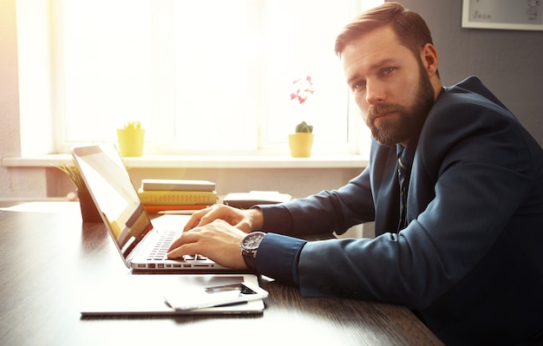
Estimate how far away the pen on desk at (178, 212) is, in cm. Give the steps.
Edge pixels: (157, 212), (196, 212)
Actual size ~ 13.1 cm
Size in the image = 196 - 157 = 39 px
Focal length ~ 500 px
Depth = focal length * actual size / size in the image = 500 * 13.1 / 39 = 167.9 cm
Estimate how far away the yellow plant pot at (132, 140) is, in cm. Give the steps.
Edge pixels: (130, 127), (130, 157)
Actual size ~ 15.2 cm
Size in the image = 157 - 127 = 30 px
Depth = focal length * actual size / size in the image = 500 * 15.2 / 30 = 253.3 cm
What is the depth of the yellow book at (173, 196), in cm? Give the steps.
Edge pixels: (139, 196), (217, 199)
Actual size ~ 27.3 cm
Size in the image = sqrt((217 - 139)**2 + (199 - 196)**2) = 78 px
Depth = focal length * actual size / size in the image = 500 * 27.3 / 78 = 175.0 cm
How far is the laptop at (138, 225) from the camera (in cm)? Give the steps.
Edge pixels: (74, 147), (185, 270)
Actual size ~ 36.4 cm
Size in the image = sqrt((185 - 74)**2 + (270 - 147)**2) = 166 px
Depth = focal length * actual size / size in the image = 500 * 36.4 / 166 = 109.6 cm
